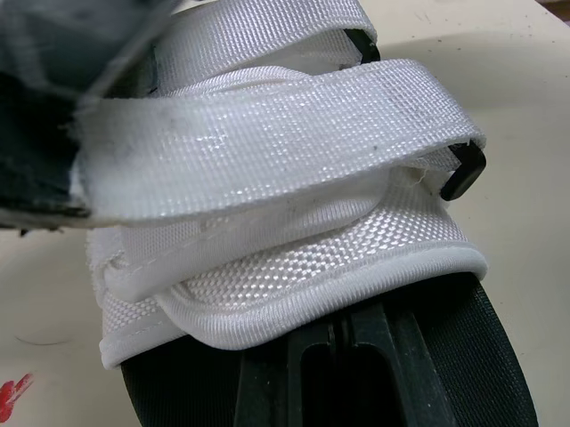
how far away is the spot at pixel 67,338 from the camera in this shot Its depth is about 10.9 cm.
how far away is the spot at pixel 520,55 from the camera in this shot Its depth is about 18.9 cm.
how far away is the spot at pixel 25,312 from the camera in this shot Its depth is about 11.7 cm.
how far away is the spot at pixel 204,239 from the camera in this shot Its depth is about 5.9 cm.
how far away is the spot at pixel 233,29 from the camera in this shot Its depth is about 7.4 cm.
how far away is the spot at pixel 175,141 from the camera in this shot Its depth is about 5.4 cm.
